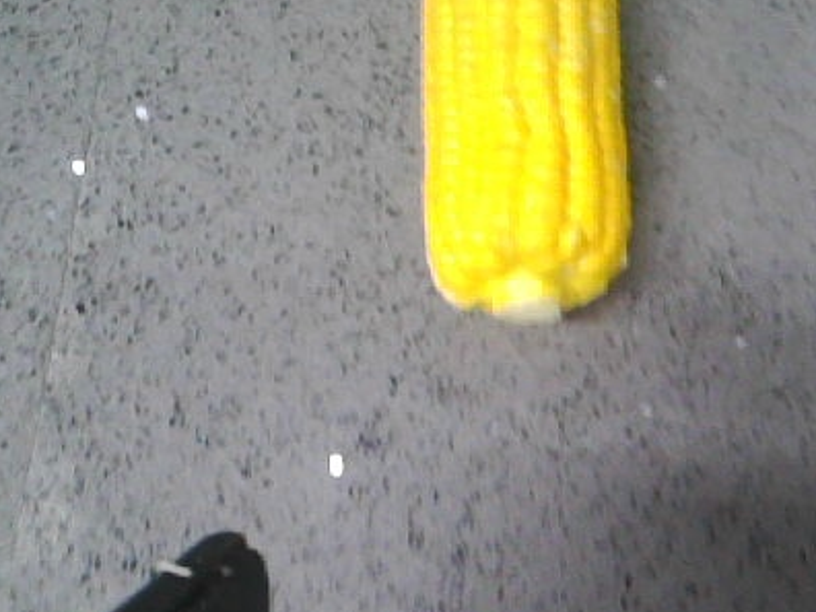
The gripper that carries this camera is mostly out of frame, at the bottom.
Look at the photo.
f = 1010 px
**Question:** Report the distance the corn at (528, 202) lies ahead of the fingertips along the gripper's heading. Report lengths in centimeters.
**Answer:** 12.1 centimeters

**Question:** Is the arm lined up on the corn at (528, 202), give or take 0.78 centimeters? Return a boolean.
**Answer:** false

